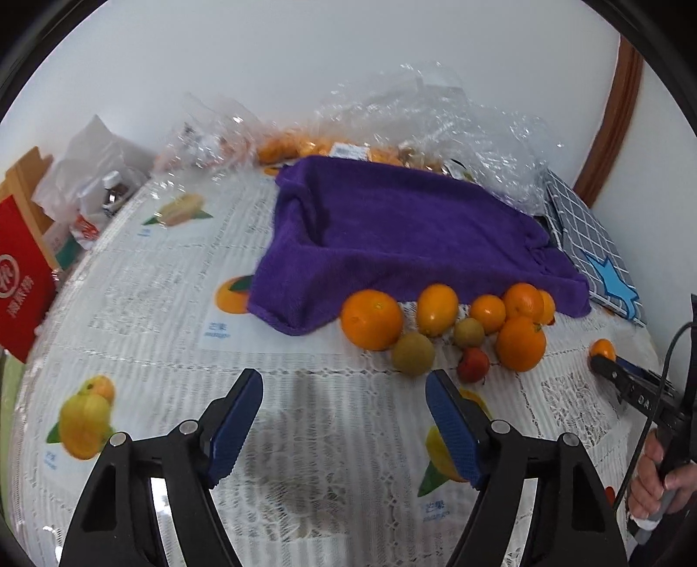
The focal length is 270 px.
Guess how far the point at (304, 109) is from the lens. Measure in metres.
It's 0.377 m away.
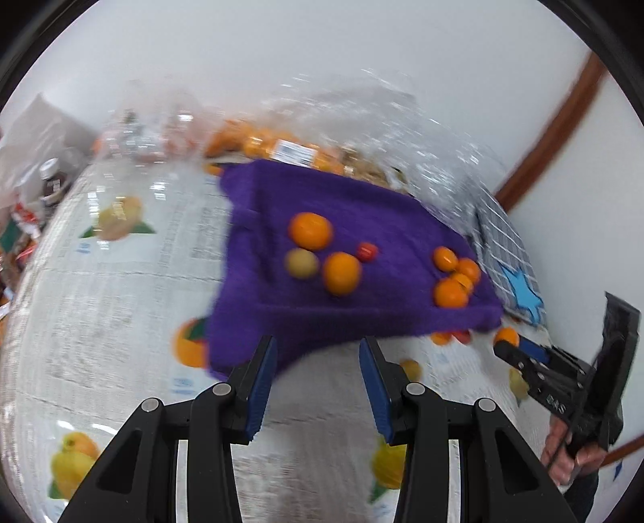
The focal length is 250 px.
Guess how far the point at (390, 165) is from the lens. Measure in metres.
It's 0.369 m away.
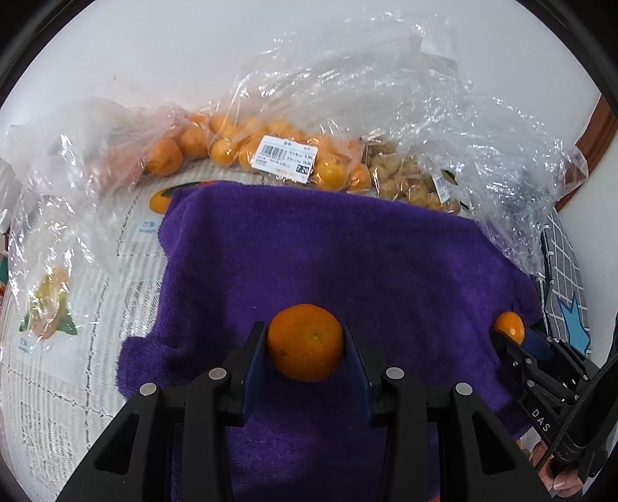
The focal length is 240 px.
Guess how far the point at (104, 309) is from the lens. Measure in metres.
It's 0.122 m away.
